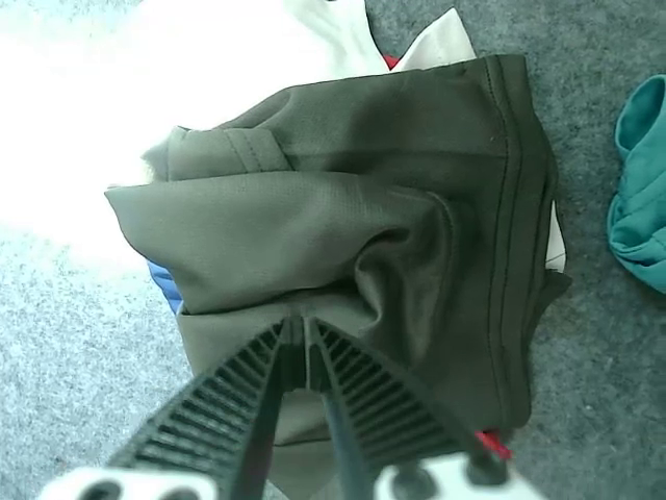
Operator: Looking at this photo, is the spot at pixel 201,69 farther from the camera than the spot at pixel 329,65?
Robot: yes
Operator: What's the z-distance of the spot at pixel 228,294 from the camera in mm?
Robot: 196 mm
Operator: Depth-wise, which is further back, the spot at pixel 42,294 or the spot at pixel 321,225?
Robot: the spot at pixel 42,294
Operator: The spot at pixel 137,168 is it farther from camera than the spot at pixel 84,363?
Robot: no
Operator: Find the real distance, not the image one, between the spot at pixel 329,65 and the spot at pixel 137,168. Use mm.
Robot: 112 mm
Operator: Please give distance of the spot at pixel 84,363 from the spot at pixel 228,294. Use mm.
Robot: 175 mm
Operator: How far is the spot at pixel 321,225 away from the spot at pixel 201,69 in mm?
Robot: 173 mm
